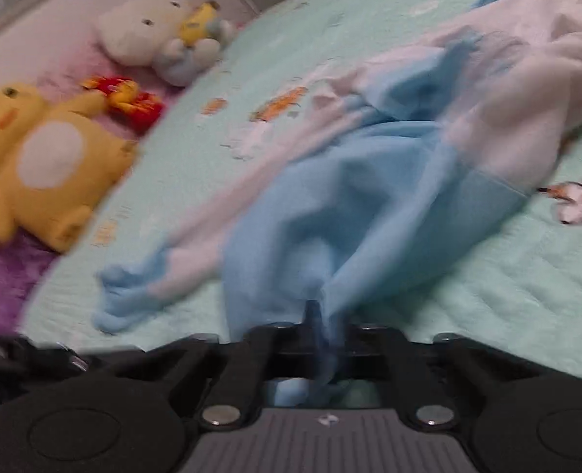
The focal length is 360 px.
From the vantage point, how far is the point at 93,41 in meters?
1.22

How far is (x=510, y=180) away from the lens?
0.16 metres

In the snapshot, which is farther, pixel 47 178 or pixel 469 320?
pixel 47 178

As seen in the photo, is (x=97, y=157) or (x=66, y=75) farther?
(x=66, y=75)

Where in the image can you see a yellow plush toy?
(36, 163)

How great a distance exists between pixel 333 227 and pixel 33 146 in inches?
40.76

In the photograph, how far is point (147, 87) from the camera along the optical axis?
1.35 meters

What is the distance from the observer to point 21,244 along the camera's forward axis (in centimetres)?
83.4

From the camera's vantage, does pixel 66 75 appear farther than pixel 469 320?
Yes

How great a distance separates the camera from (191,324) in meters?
0.28

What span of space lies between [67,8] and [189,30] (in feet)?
2.35

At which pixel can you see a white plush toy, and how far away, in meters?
(158,32), 1.214 meters

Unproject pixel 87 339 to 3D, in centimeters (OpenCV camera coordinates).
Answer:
(-26.9, 13.5, 40.9)

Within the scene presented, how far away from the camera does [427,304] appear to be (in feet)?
0.52

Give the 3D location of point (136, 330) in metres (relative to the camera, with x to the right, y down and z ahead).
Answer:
(-0.155, 0.093, 0.332)

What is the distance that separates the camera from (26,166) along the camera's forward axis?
797 millimetres

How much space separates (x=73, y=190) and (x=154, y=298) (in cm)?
73.8

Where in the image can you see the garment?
(378,197)

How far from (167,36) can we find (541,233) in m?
1.48

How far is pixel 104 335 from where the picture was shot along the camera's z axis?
1.242ft
